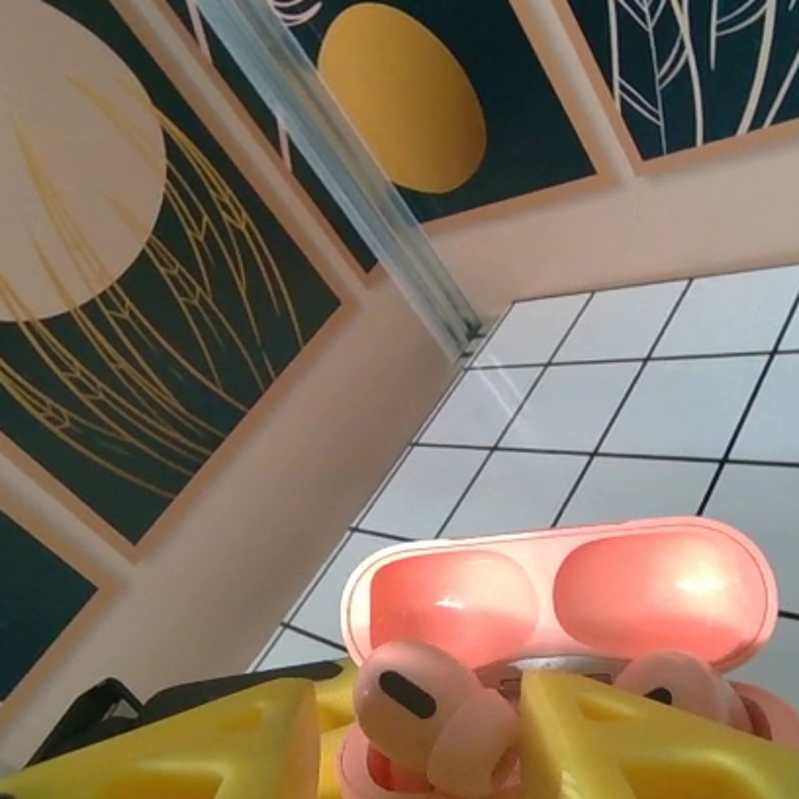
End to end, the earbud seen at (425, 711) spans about 2 centimetres.
